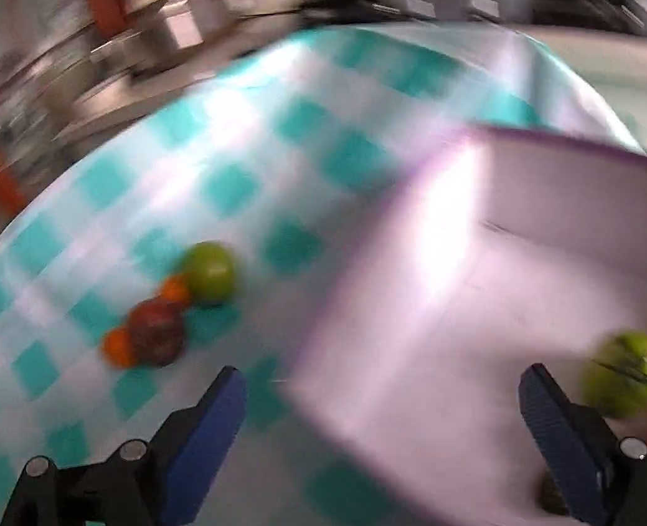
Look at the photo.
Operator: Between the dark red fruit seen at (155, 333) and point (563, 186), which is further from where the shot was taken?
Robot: the dark red fruit seen at (155, 333)
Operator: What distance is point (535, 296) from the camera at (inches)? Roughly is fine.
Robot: 11 inches
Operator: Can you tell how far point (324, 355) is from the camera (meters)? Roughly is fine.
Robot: 0.19 meters
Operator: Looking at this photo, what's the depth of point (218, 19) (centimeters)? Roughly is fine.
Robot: 85 centimeters
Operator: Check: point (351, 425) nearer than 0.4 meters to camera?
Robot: yes
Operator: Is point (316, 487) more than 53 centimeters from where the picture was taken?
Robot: no
